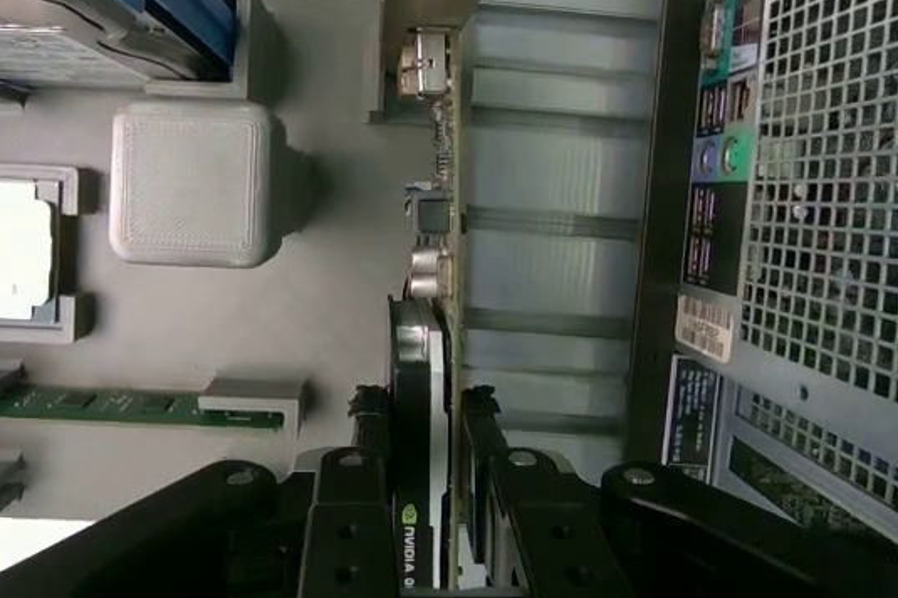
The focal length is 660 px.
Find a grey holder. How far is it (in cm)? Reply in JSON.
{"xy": [255, 395], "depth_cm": 23.6}
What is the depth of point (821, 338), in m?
0.167
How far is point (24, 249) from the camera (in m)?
0.238
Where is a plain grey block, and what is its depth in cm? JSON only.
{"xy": [192, 182], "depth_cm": 11.2}
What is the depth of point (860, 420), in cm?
15.2
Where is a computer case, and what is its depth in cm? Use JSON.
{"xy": [841, 135], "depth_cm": 16.5}
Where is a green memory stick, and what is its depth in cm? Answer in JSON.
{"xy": [86, 403], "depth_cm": 23.9}
